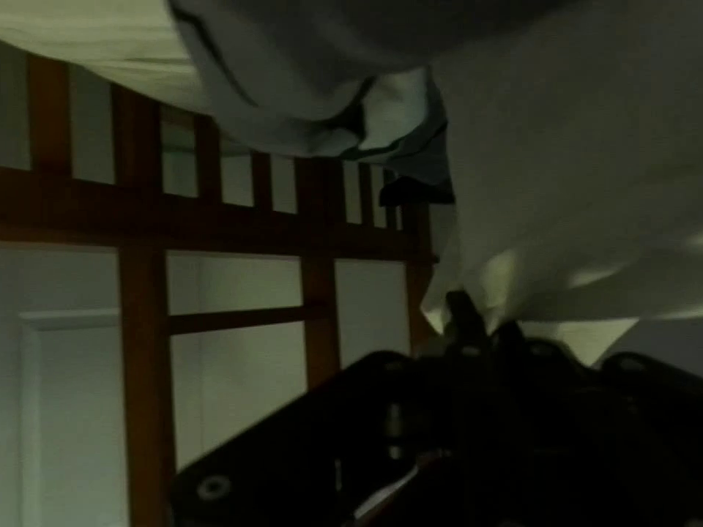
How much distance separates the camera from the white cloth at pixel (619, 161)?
13.1 cm
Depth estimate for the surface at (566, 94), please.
13.9 cm
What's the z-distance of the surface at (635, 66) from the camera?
12.8 cm
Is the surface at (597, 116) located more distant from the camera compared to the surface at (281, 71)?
no
